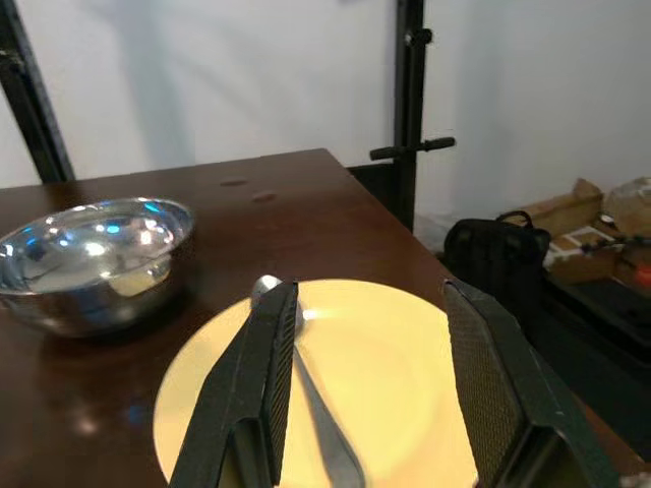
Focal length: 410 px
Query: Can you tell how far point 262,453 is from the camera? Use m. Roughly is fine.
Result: 0.07 m
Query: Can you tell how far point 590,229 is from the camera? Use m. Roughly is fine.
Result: 1.32 m
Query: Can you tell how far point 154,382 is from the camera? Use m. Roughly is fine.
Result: 0.28 m
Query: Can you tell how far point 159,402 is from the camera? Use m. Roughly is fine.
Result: 0.26 m
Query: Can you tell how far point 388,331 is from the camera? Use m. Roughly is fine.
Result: 0.30 m
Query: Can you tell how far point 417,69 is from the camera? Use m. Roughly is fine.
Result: 0.93 m
